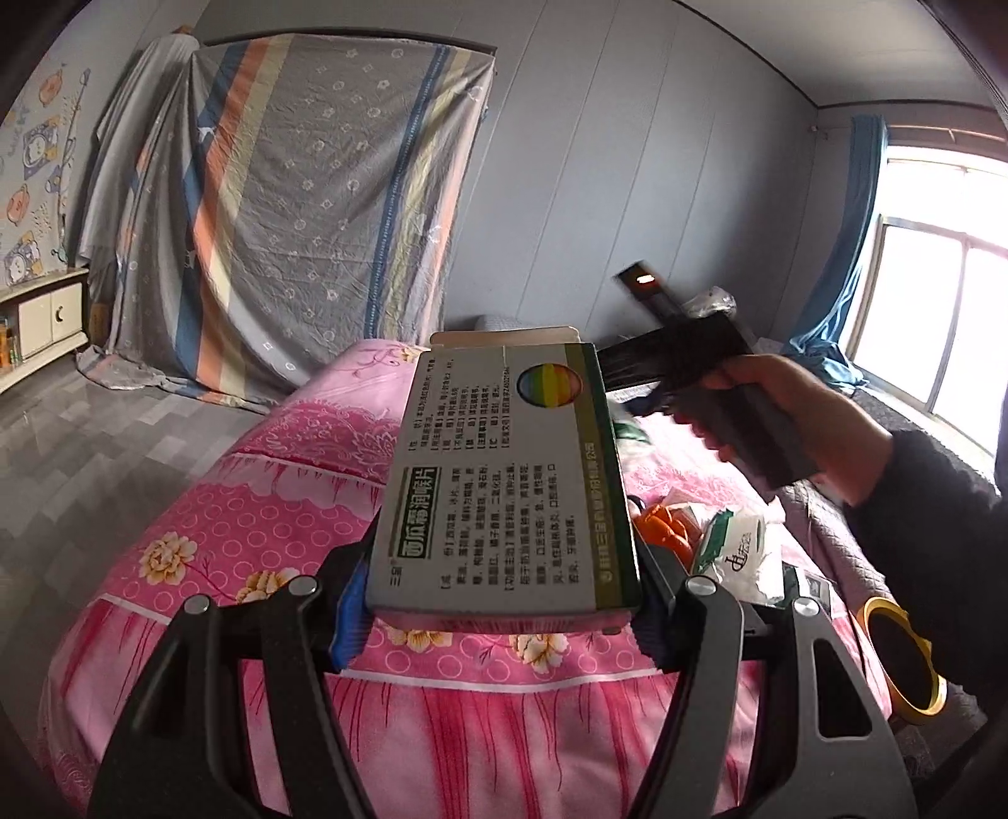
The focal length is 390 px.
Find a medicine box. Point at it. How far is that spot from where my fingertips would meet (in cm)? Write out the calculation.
Where the fingertips would meet: at (504, 510), depth ≈ 13.1 cm
Medicine box: at (504, 478), depth ≈ 10.4 cm
Forward = object depth - fingertip depth = 10.4 - 13.1 = -2.7 cm
Right of the fingertips ≈ 0.0 cm
Down from the fingertips ≈ -1.6 cm
Distance = sqrt(forward^2 + right^2 + down^2) = sqrt((-2.7)^2 + 0.0^2 + (-1.6)^2) = 3.1 cm
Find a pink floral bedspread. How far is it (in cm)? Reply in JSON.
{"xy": [208, 555], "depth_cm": 18.5}
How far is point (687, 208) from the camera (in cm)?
185.7
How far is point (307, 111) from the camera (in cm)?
101.9
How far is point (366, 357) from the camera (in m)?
0.595
